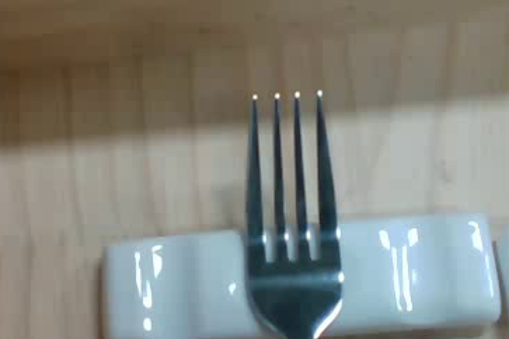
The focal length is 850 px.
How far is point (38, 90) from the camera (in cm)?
29.0
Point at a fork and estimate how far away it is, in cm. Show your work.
Location: (293, 293)
Opposite edges: (250, 297), (341, 293)
Apparent size = √((341 − 250)² + (297 − 293)²) = 91 px
Actual size ≈ 2.7 cm
Distance from the camera = focal length × actual size / apparent size = 850 × 2.7 / 91 = 25.2 cm
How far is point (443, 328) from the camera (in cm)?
25.3
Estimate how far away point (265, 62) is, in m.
0.287
